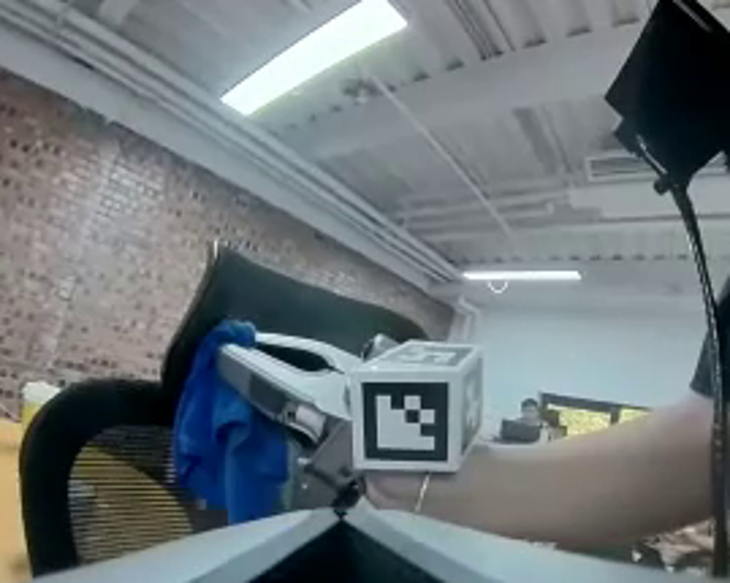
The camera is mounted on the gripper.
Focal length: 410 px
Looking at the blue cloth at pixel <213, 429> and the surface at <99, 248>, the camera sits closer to the blue cloth at pixel <213, 429>.
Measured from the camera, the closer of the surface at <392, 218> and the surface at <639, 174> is the surface at <639, 174>.
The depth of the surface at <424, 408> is 0.24m.
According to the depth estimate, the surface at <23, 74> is 1.83m from the camera.
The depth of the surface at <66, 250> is 2.16m.
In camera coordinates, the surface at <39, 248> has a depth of 2.03m.
